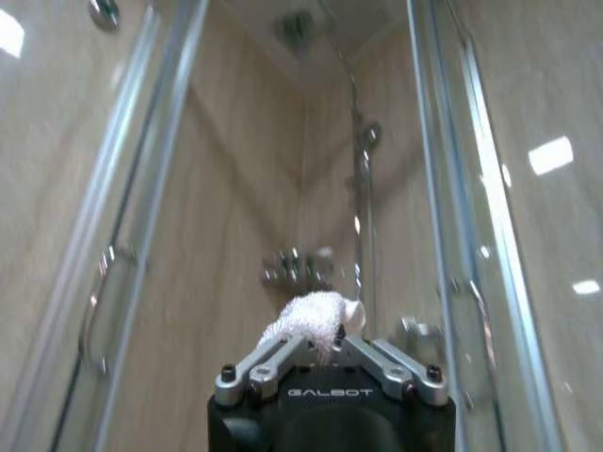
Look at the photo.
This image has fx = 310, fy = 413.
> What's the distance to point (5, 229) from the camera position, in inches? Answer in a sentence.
Along the camera's viewing axis, point (5, 229) is 23.2 inches out.
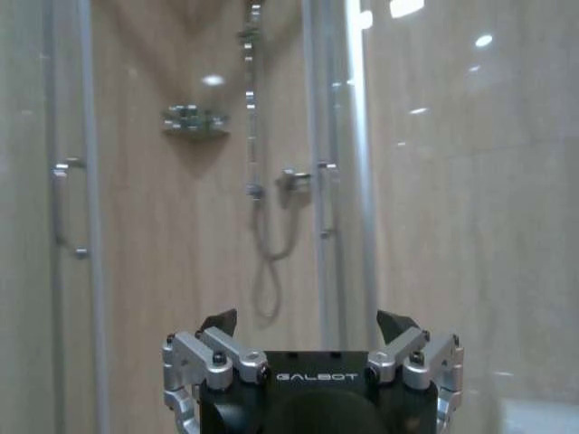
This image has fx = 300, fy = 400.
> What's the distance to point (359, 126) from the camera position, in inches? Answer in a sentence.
Along the camera's viewing axis, point (359, 126) is 40.8 inches out.
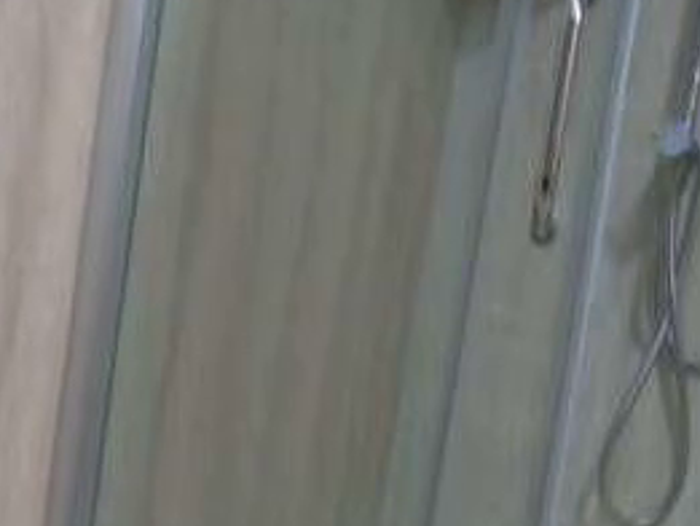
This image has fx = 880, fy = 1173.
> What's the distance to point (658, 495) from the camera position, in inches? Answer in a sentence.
Along the camera's viewing axis, point (658, 495) is 52.4 inches out.
